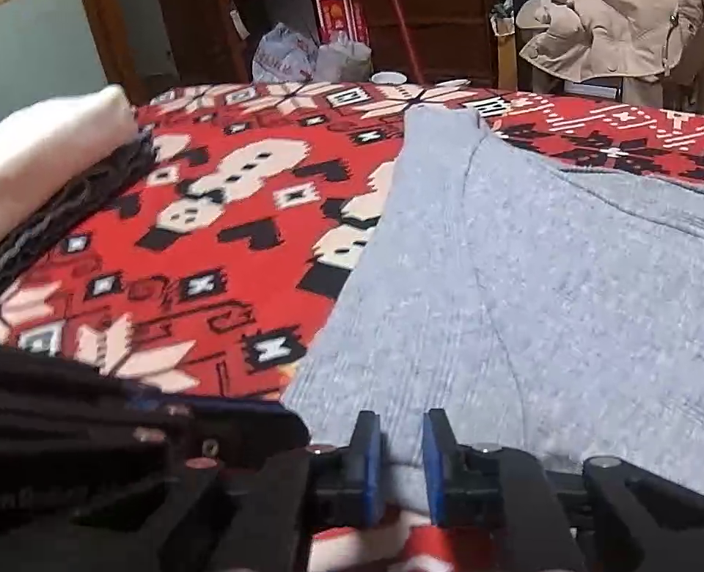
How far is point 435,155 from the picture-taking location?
0.289m

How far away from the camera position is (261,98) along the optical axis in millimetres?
501

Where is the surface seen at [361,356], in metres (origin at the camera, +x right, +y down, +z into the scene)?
(0.003, 0.025, 0.195)

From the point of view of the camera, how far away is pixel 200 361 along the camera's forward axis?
22.6 cm

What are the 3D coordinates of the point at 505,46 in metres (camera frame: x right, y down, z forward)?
(0.469, -0.757, 1.541)

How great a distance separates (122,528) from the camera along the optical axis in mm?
71

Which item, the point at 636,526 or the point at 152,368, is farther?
the point at 152,368

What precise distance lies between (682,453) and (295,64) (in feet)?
7.138

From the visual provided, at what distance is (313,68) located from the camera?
6.801ft

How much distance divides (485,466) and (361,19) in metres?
1.984

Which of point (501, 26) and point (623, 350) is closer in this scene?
point (623, 350)

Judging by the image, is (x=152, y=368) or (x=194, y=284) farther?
(x=194, y=284)

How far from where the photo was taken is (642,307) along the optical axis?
182 mm

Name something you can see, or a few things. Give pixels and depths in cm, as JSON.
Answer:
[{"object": "red patterned blanket", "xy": [244, 221], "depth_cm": 31.4}]

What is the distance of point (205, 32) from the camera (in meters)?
2.289

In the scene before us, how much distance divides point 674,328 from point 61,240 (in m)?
0.363

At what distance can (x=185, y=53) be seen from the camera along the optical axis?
2.646 meters

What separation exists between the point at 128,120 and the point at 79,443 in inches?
13.47
